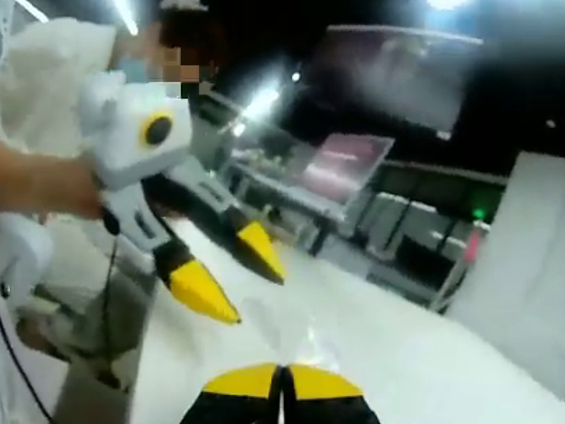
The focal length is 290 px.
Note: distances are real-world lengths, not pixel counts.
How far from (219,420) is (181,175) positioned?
0.189 meters

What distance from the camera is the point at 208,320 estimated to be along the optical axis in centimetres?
22.8

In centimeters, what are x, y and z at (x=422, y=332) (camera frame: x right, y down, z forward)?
(31.5, 26.5, 56.5)

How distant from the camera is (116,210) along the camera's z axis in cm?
19.2

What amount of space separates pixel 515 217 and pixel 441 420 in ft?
9.171

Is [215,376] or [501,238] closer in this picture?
[215,376]

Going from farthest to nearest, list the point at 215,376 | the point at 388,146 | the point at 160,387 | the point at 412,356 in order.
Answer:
the point at 388,146 → the point at 412,356 → the point at 215,376 → the point at 160,387

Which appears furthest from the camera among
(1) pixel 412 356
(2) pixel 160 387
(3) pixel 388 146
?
(3) pixel 388 146

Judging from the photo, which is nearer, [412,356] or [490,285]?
[412,356]

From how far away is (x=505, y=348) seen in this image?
1.732m

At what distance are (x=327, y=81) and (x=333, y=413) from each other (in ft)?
3.189

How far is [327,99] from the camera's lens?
0.887m

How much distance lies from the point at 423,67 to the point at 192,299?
32.17 inches

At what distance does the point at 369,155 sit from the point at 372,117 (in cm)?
11.9

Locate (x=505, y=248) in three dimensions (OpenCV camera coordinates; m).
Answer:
(2.053, 0.295, 2.124)

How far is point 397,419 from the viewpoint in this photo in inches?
7.78

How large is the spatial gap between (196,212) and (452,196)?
3819 mm

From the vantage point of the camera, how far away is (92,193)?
0.717 ft

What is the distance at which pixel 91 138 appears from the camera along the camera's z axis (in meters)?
0.175

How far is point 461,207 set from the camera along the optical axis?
3.155m

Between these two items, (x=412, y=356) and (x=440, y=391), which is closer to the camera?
(x=440, y=391)

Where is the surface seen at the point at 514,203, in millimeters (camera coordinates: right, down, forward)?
(2225, -119, 2190)

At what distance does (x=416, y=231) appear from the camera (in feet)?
11.700
